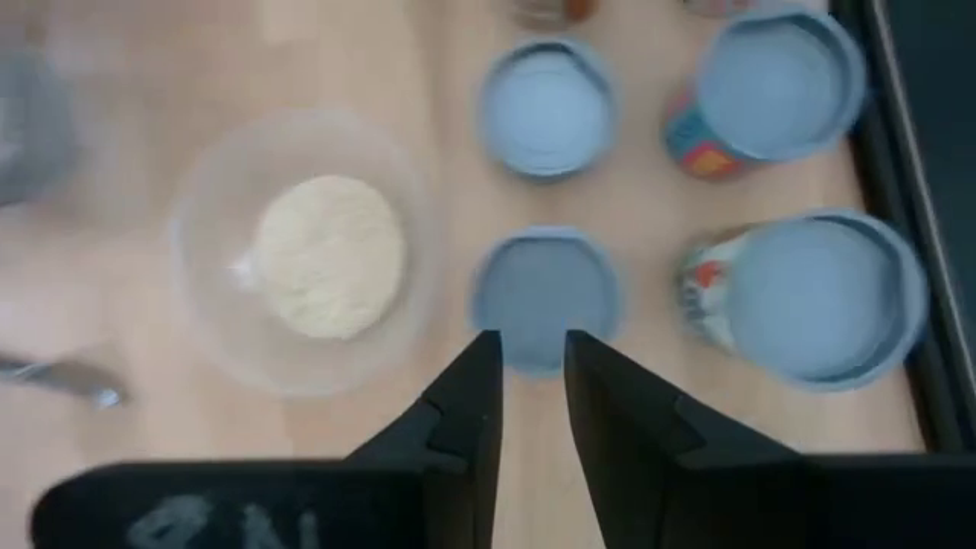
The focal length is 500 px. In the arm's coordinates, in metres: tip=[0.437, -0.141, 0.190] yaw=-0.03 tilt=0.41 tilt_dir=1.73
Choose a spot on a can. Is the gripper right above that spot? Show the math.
Can: pixel (543, 298)
Spot straight below the gripper: (532, 330)
Error right in the picture ≈ 0.005 m
Error up in the picture ≈ 0.013 m
Picture right, in the arm's axes = (cos(yaw), sin(yaw)) = (cos(-0.03), sin(-0.03)) = (1.000, -0.030)
Picture up, in the arm's axes = (-sin(yaw), cos(yaw)) = (0.030, 1.000)
Move = error right × picture right + error up × picture up = 0.005 × (1.000, -0.030) + 0.013 × (0.030, 1.000) = (0.005, 0.013) m
Target = tip + move = (0.437, -0.141) + (0.005, 0.013) = (0.442, -0.128) m
Distance to move = √(0.005² + 0.013²) = 0.014 m
Lined up (within 0.02 m)? 0.014 < 0.02, so yes
